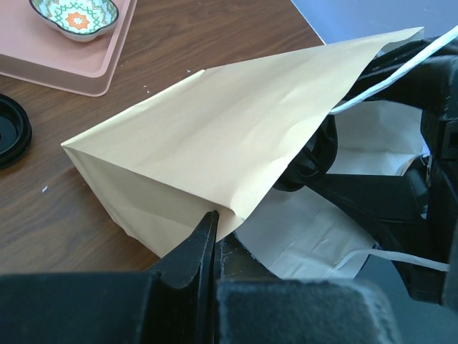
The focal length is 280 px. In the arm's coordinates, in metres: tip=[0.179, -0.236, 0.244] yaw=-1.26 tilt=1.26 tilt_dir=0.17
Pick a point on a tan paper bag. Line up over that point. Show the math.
Tan paper bag: pixel (226, 147)
Spot straight below the gripper: (218, 220)
Error right in the picture ≈ 0.000 m
Error up in the picture ≈ 0.039 m
Picture right, in the arm's axes = (cos(yaw), sin(yaw)) = (cos(-1.26), sin(-1.26)) = (0.306, -0.952)
Picture up, in the arm's axes = (-sin(yaw), cos(yaw)) = (0.952, 0.306)
Move = error right · picture right + error up · picture up = 0.000 · (0.306, -0.952) + 0.039 · (0.952, 0.306) = (0.037, 0.012) m
Goal = tip + move = (0.179, -0.236) + (0.037, 0.012) = (0.216, -0.224) m
Distance to move = √(0.037² + 0.012²) = 0.039 m
Lined up before moving (within 0.02 m)? 0.039 ≥ 0.02, so no
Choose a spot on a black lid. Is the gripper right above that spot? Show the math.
Black lid: pixel (15, 125)
Spot straight below the gripper: (218, 220)
Error right in the picture ≈ -0.169 m
Error up in the picture ≈ 0.137 m
Picture right, in the arm's axes = (cos(yaw), sin(yaw)) = (cos(-1.26), sin(-1.26)) = (0.306, -0.952)
Picture up, in the arm's axes = (-sin(yaw), cos(yaw)) = (0.952, 0.306)
Move = error right · picture right + error up · picture up = -0.169 · (0.306, -0.952) + 0.137 · (0.952, 0.306) = (0.079, 0.203) m
Goal = tip + move = (0.179, -0.236) + (0.079, 0.203) = (0.258, -0.033) m
Distance to move = √(0.079² + 0.203²) = 0.218 m
Lined up (within 0.02 m)? 0.218 ≥ 0.02, so no
